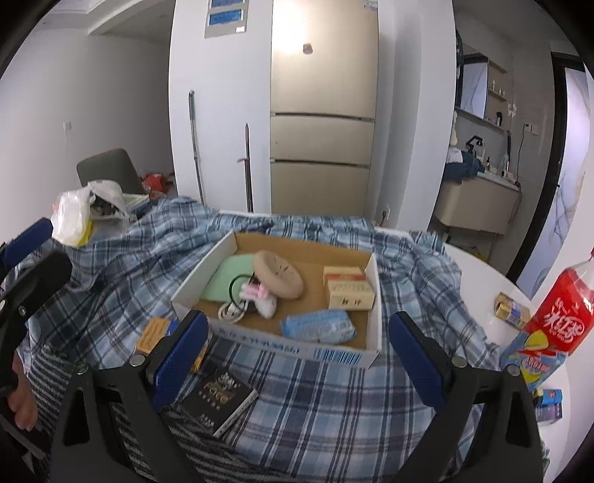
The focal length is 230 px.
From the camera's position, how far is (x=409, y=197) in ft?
4.05

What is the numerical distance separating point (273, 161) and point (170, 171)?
2.82m

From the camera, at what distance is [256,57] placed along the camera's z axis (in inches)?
45.61

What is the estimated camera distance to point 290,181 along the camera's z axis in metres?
1.18

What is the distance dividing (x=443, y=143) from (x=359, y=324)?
1.28 meters

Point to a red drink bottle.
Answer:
(557, 312)

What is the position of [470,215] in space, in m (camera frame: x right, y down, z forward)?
(1.189, -0.224, 1.216)

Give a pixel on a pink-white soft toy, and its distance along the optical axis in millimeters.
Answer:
[260,297], 269 millimeters

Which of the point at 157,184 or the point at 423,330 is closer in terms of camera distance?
the point at 423,330

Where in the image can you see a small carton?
(349, 294)

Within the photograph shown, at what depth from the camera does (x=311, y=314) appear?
0.26m

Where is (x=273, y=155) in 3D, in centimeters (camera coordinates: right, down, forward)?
(-11.7, -47.5, 110.8)

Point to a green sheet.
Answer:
[227,277]

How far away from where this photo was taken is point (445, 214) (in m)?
1.28

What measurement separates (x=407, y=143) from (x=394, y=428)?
1375 mm

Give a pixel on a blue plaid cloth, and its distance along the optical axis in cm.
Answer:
(327,401), 19.1 cm

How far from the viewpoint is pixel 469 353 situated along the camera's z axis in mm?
186

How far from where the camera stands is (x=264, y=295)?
0.887ft

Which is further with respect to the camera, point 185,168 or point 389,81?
point 185,168

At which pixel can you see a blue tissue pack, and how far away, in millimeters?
(317, 327), 241 millimeters

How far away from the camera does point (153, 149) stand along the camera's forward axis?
102.51 inches

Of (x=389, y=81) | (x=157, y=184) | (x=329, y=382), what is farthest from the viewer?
(x=157, y=184)

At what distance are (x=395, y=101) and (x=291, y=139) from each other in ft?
2.85
